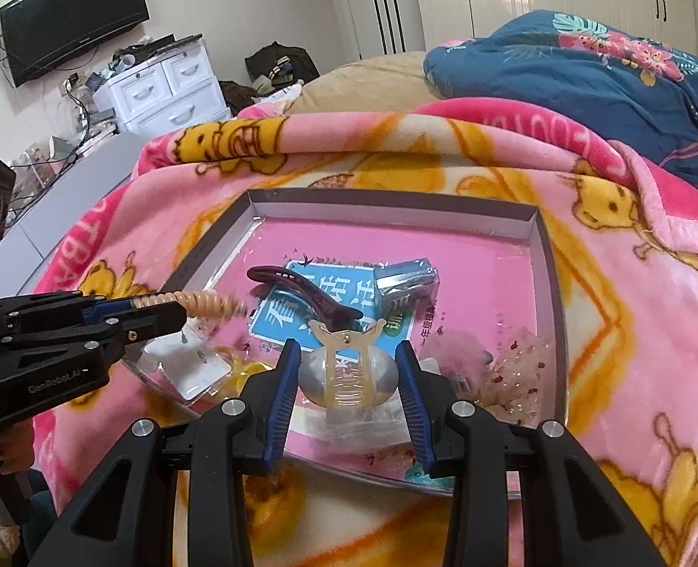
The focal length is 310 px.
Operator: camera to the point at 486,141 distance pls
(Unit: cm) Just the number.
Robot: 31.7
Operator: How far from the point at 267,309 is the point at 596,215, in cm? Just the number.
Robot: 34.7
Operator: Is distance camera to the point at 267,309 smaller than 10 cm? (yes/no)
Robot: No
